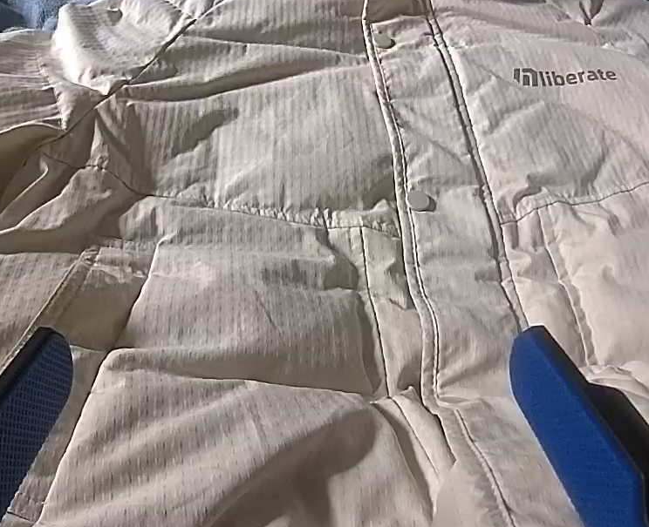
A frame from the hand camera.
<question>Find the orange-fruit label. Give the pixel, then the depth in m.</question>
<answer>I don't see the orange-fruit label anywhere in the frame.</answer>
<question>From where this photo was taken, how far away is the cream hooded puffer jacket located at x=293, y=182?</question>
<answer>About 0.313 meters.</answer>
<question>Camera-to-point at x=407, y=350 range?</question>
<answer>It's roughly 0.250 meters from the lens.</answer>
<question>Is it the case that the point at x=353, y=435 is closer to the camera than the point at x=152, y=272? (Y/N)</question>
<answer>Y</answer>
